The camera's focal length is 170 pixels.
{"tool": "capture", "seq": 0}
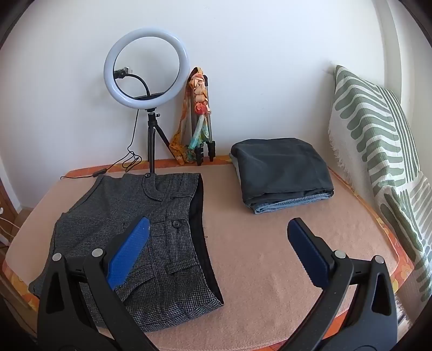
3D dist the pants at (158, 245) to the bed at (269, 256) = 20.3 centimeters.
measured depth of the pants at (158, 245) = 26.7 centimeters.
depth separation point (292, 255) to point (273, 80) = 25.7 centimeters.
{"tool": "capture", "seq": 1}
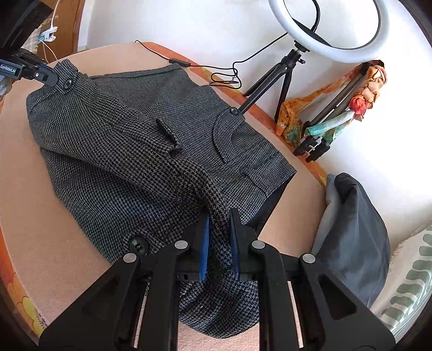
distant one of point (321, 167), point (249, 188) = Point (321, 167).
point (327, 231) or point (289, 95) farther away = Point (289, 95).
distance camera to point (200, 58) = 46.4 centimeters.
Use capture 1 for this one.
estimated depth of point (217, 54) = 42.8 centimeters.
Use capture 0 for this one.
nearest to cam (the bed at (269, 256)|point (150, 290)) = Point (150, 290).
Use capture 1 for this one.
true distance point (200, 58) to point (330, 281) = 60.8 centimeters.
